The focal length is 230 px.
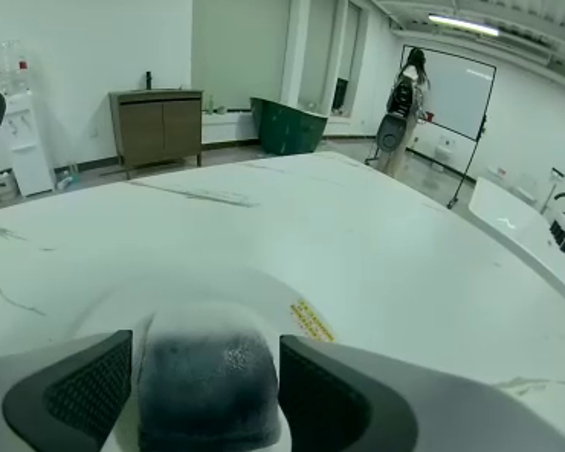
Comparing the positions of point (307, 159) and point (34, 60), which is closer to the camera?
point (307, 159)

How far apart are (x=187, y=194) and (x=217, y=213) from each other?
0.052 metres

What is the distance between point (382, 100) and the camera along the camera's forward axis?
4805 millimetres

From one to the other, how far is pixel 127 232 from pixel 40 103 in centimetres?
233.7

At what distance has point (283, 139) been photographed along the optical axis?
2.797m

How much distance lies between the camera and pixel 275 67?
289.8 cm

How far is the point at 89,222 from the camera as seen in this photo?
0.574 feet

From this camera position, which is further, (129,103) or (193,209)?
(129,103)

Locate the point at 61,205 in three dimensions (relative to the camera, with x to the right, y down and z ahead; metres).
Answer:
(-0.240, -0.024, 0.179)

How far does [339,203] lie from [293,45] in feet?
11.357

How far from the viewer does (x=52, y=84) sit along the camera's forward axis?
1.128 m

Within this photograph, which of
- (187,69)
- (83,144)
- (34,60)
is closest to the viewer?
(34,60)

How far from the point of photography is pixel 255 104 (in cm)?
268.3

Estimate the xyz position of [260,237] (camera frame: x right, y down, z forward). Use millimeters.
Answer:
(-21, 11, 228)

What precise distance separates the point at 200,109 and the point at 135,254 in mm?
2121

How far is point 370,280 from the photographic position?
0.712ft

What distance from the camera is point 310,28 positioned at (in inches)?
115.09

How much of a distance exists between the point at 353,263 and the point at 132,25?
8.371ft

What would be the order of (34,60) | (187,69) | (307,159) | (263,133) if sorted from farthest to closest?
(263,133), (187,69), (34,60), (307,159)

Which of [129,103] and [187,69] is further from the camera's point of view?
[187,69]

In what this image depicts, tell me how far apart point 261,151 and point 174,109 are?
1.370 metres

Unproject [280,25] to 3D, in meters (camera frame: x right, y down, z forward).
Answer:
(0.151, -2.663, 2.583)

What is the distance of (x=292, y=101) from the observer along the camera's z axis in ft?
10.619
